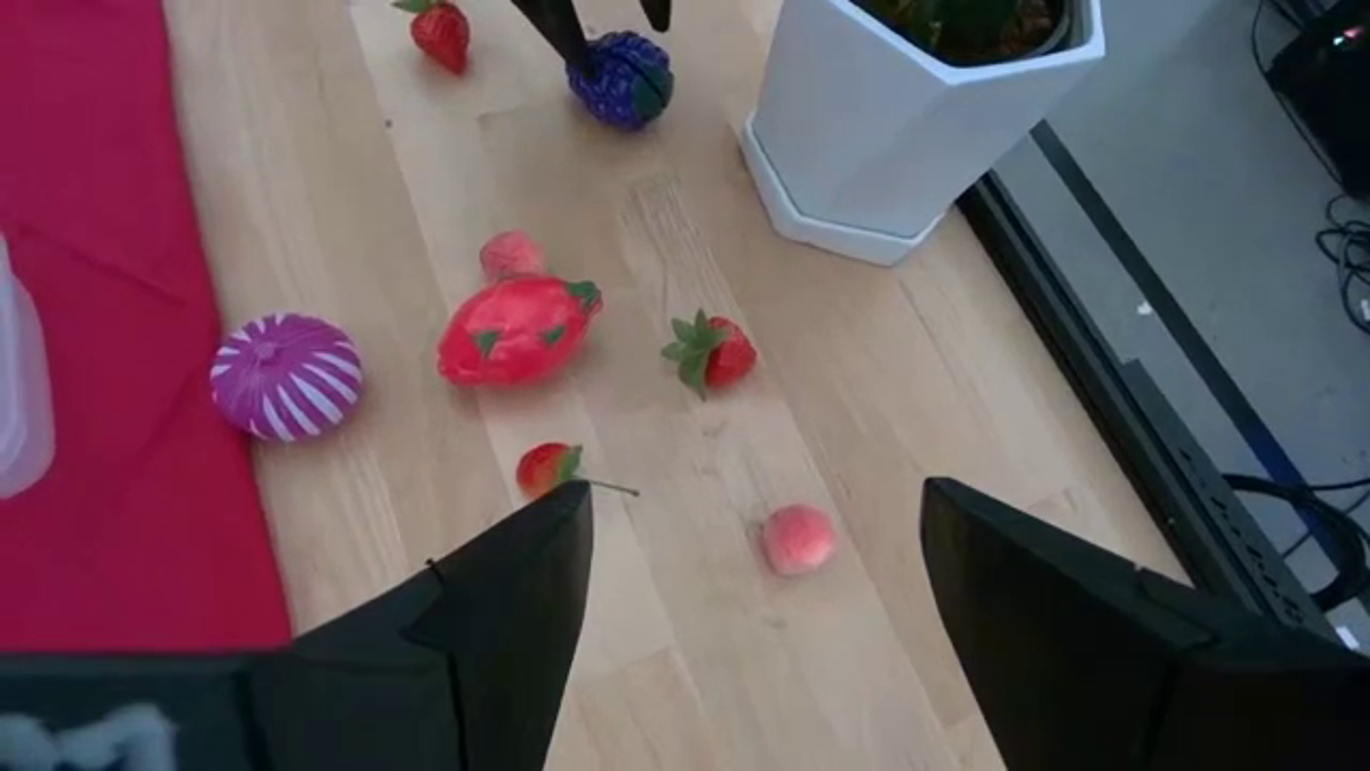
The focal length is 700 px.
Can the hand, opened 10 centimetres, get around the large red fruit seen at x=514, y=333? yep
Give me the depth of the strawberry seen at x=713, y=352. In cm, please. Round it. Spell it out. thirty-two centimetres
